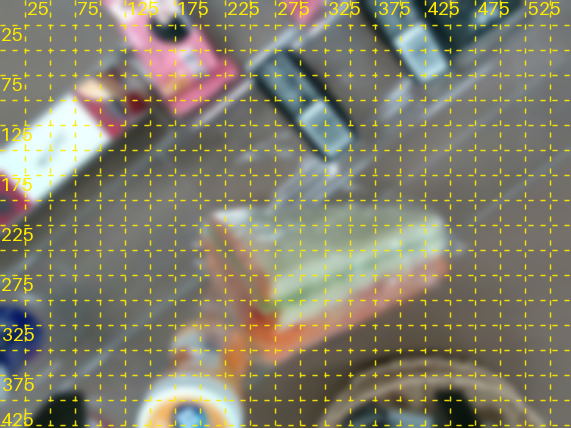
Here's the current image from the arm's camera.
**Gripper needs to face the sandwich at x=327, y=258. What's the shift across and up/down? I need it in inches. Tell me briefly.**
0.8 inches to the right and 0.0 inches up to line up with the sandwich at x=327, y=258.

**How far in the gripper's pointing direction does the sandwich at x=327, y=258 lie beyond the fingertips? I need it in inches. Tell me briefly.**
Approx. 5.7 inches.

